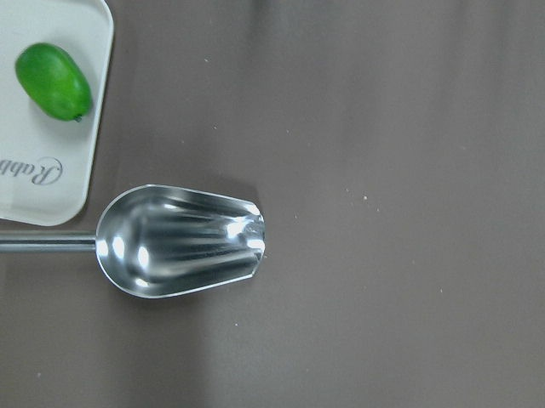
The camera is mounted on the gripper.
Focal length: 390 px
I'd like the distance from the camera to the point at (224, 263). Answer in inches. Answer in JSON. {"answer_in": 14.6}
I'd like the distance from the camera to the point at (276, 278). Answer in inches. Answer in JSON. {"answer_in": 15.3}
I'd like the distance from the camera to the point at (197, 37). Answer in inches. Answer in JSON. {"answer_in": 14.9}
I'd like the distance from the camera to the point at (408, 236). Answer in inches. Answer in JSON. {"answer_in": 15.5}
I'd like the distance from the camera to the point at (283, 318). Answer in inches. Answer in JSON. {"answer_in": 15.3}
